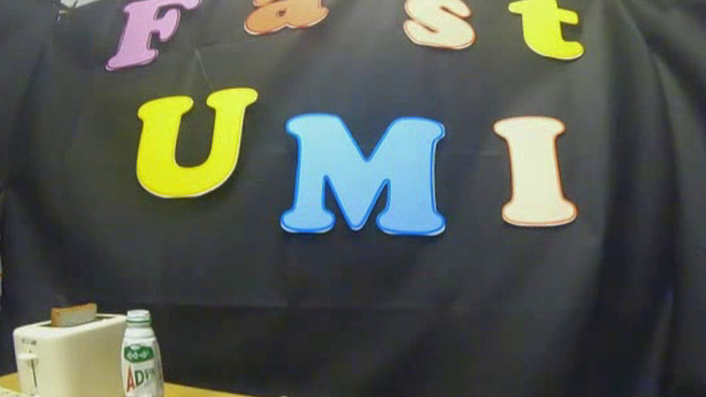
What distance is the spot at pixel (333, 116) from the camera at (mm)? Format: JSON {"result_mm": 972}
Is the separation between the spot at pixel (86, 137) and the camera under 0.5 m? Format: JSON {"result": false}
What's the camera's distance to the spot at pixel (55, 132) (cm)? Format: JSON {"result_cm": 101.8}
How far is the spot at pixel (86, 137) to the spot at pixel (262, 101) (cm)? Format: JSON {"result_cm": 48.1}
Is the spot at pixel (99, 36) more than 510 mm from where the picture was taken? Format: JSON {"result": true}
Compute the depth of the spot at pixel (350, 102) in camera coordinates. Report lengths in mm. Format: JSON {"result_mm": 978}
